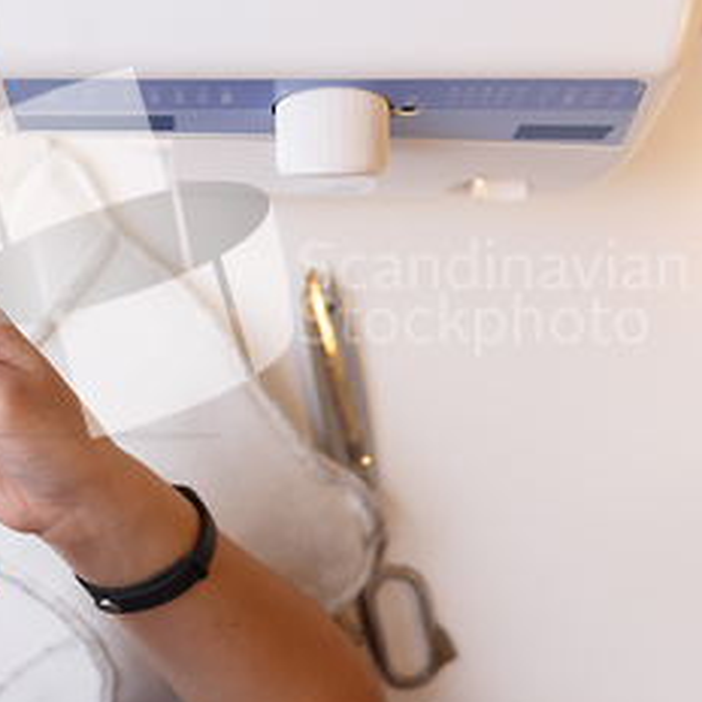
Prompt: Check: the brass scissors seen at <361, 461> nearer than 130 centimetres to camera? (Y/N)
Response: Y

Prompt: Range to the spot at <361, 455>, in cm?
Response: Roughly 53.5 centimetres from the viewpoint.

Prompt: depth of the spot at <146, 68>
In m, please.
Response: About 0.383 metres from the camera.

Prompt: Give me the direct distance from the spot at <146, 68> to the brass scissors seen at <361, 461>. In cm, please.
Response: Approximately 24.5 centimetres.

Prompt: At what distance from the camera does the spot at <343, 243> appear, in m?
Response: That's 0.547 metres.

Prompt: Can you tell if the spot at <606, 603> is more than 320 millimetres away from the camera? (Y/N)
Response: Y

